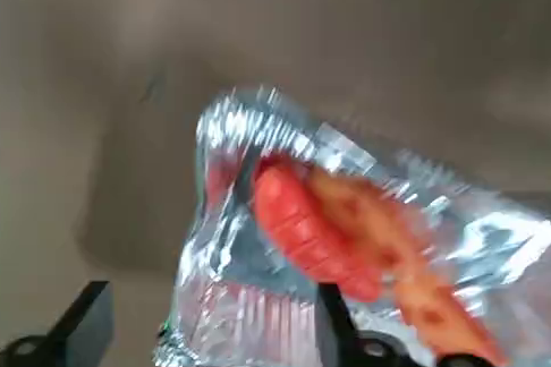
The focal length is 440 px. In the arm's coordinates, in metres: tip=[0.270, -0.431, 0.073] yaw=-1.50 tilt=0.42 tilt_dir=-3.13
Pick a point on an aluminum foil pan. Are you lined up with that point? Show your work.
Aluminum foil pan: pixel (248, 318)
Spot straight below the gripper: (223, 222)
Offset right in the picture ~ 0.011 m
Offset up in the picture ~ -0.045 m
Picture right, in the arm's axes = (cos(yaw), sin(yaw)) = (cos(-1.50), sin(-1.50)) = (0.071, -0.997)
Picture up, in the arm's axes = (-sin(yaw), cos(yaw)) = (0.997, 0.071)
Move = offset right * picture right + offset up * picture up = 0.011 * (0.071, -0.997) + (-0.045) * (0.997, 0.071) = (-0.044, -0.014) m
Goal = tip + move = (0.270, -0.431) + (-0.044, -0.014) = (0.226, -0.445) m
Length of the move = sqrt((-0.044)**2 + (-0.014)**2) = 0.046 m
Lined up (within 0.02 m)? 0.046 >= 0.02, so no
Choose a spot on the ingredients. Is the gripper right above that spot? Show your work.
Ingredients: pixel (355, 245)
Spot straight below the gripper: (223, 222)
Offset right in the picture ~ 0.062 m
Offset up in the picture ~ -0.025 m
Picture right, in the arm's axes = (cos(yaw), sin(yaw)) = (cos(-1.50), sin(-1.50)) = (0.071, -0.997)
Picture up, in the arm's axes = (-sin(yaw), cos(yaw)) = (0.997, 0.071)
Move = offset right * picture right + offset up * picture up = 0.062 * (0.071, -0.997) + (-0.025) * (0.997, 0.071) = (-0.021, -0.064) m
Goal = tip + move = (0.270, -0.431) + (-0.021, -0.064) = (0.249, -0.495) m
Length of the move = sqrt((-0.021)**2 + (-0.064)**2) = 0.067 m
Lined up (within 0.02 m)? 0.067 >= 0.02, so no
